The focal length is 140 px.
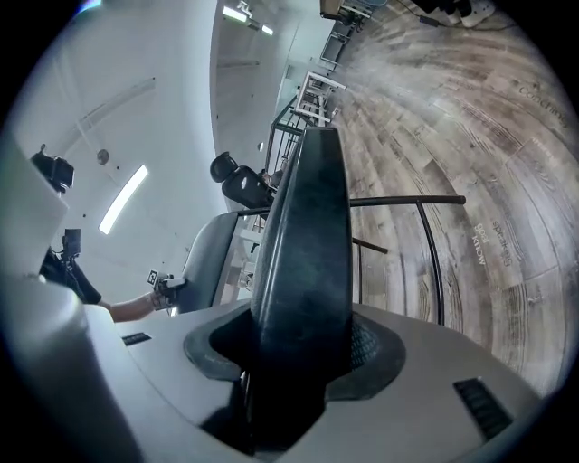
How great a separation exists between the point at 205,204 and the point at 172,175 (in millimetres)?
1553

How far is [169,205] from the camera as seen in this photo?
3397 millimetres

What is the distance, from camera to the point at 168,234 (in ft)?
11.87

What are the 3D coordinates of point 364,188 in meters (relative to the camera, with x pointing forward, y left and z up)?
(0.819, -0.483, 0.294)

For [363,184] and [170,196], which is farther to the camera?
[170,196]

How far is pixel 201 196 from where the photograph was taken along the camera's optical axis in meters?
3.96

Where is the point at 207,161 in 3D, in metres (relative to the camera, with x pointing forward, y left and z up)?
(2.788, 2.038, 1.740)

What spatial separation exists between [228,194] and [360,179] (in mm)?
953

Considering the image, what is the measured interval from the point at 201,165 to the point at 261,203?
10.056ft

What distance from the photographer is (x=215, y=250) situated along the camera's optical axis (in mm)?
601

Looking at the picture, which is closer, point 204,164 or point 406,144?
point 406,144

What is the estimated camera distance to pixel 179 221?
406.9 cm

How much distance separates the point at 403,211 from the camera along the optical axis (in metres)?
0.51

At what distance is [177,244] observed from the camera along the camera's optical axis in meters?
4.17

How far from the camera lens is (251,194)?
1083 millimetres

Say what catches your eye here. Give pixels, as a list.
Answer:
- black frame tube (408, 201)

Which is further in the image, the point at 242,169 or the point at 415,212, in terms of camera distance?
the point at 242,169

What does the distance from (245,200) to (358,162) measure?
36.67 inches
